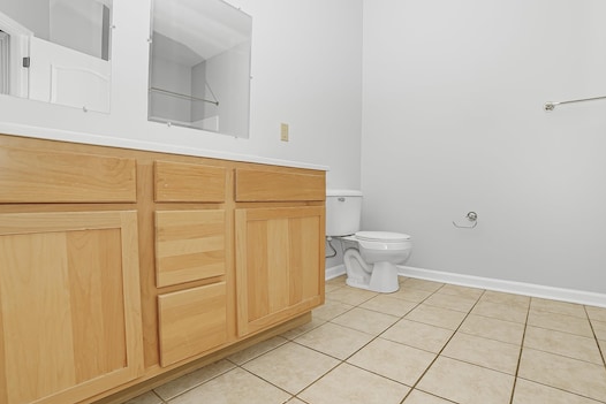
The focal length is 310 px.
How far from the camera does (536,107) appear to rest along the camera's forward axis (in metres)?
1.91

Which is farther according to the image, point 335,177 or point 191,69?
point 335,177

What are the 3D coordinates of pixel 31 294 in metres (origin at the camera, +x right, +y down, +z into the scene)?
(-0.59, 0.20, 0.71)

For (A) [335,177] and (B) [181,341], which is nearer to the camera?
(B) [181,341]

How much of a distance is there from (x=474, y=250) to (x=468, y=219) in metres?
0.22

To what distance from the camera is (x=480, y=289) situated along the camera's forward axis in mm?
2107

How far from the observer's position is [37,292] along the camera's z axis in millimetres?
719

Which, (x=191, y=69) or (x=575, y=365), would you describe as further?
(x=191, y=69)

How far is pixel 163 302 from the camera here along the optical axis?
0.92 metres

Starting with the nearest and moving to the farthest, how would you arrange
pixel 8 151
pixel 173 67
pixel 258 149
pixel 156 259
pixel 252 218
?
pixel 8 151
pixel 156 259
pixel 252 218
pixel 173 67
pixel 258 149

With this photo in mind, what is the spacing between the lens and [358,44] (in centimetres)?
260

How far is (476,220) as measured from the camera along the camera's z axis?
213cm

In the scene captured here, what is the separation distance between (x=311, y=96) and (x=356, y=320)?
1489 millimetres

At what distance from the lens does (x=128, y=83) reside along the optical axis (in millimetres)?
1322

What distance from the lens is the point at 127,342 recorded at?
864 mm

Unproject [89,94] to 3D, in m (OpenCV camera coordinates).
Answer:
(-0.84, -0.43, 1.23)

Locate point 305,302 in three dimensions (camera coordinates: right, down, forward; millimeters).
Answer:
(18, 445, 1402)

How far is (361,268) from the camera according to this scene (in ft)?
7.21

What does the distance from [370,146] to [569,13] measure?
58.8 inches

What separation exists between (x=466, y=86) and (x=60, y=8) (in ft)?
7.61

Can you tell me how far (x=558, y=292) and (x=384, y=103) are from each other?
5.84 feet

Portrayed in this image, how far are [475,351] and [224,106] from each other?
166 cm

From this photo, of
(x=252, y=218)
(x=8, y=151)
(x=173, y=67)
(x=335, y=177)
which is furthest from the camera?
(x=335, y=177)
